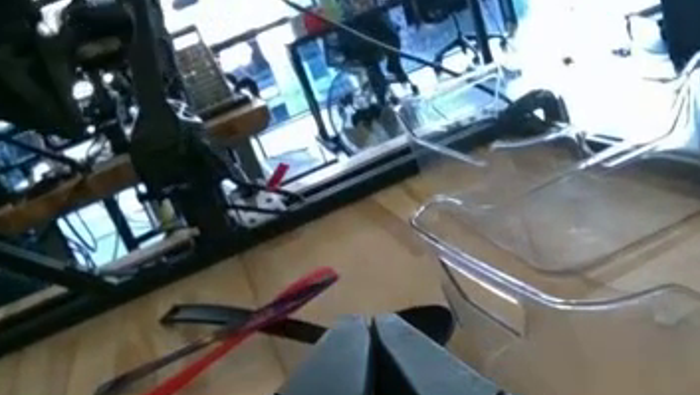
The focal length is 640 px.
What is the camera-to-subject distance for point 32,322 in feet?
2.278

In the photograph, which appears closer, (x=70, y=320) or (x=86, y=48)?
(x=86, y=48)

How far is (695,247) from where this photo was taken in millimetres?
435

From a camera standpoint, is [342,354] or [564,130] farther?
[564,130]

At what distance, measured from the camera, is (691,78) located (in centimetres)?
47.0

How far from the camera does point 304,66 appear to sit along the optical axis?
400.6cm

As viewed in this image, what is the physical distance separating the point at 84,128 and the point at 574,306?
34.5 cm

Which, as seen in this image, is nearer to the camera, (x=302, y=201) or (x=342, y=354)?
(x=342, y=354)

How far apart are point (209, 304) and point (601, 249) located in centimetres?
33.0

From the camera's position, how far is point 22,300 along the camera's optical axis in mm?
835

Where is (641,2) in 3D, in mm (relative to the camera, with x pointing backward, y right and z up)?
(-3983, 1729, 1151)

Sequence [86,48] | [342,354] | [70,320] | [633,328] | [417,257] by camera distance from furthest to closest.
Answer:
[70,320], [417,257], [86,48], [633,328], [342,354]

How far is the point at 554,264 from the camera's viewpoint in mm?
476

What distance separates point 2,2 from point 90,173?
50.78 inches

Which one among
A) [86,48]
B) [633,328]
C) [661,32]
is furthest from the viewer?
[661,32]

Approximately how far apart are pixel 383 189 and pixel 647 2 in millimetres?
3803

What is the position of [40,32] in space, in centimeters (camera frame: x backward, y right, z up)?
(-45.3, -21.9, 11.6)

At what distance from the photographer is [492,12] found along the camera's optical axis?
4419 millimetres

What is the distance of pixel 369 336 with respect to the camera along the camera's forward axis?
0.095 metres

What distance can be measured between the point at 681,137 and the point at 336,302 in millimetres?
298

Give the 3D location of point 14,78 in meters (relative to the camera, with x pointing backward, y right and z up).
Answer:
(-0.424, -0.224, 0.079)

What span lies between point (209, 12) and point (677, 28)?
8.580 feet

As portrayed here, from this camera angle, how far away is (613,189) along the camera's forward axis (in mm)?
551
